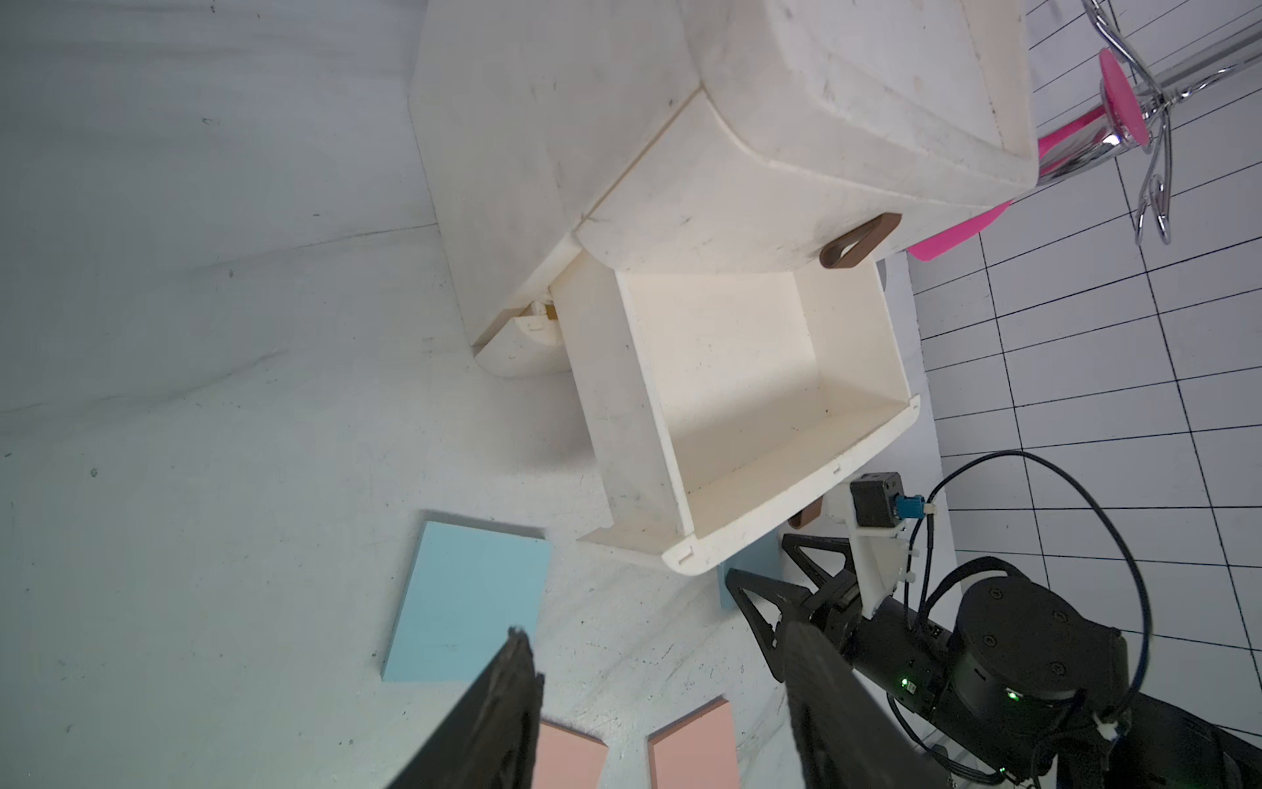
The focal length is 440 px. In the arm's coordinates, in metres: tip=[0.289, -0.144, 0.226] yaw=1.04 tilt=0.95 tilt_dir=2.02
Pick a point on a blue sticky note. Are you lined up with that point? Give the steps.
Blue sticky note: at (475, 584)
Where the gripper would land, going straight down: (428, 572)
Gap right in the image ~ 0.027 m
Gap up in the image ~ -0.008 m
Image right, in the arm's axes = (cos(yaw), sin(yaw)) = (cos(1.04), sin(1.04)) = (0.506, 0.862)
Image up, in the arm's axes = (-sin(yaw), cos(yaw)) = (-0.862, 0.506)
Move = gap right * image right + gap up * image up = 0.027 * (0.506, 0.862) + (-0.008) * (-0.862, 0.506) = (0.021, 0.019) m
Target = tip + move = (0.289, -0.144) + (0.021, 0.019) = (0.310, -0.125) m
Length of the move = sqrt(0.021**2 + 0.019**2) = 0.028 m
Lined up (within 0.02 m)? 0.028 >= 0.02, so no
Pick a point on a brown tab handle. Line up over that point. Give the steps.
Brown tab handle: at (869, 234)
Where the gripper would land, going straight down: (428, 572)
Gap right in the image ~ 0.134 m
Gap up in the image ~ 0.151 m
Image right, in the arm's axes = (cos(yaw), sin(yaw)) = (cos(1.04), sin(1.04)) = (0.506, 0.862)
Image up, in the arm's axes = (-sin(yaw), cos(yaw)) = (-0.862, 0.506)
Move = gap right * image right + gap up * image up = 0.134 * (0.506, 0.862) + 0.151 * (-0.862, 0.506) = (-0.062, 0.192) m
Target = tip + move = (0.289, -0.144) + (-0.062, 0.192) = (0.227, 0.048) m
Length of the move = sqrt((-0.062)**2 + 0.192**2) = 0.202 m
Lined up already (within 0.02 m)? 0.202 >= 0.02, so no
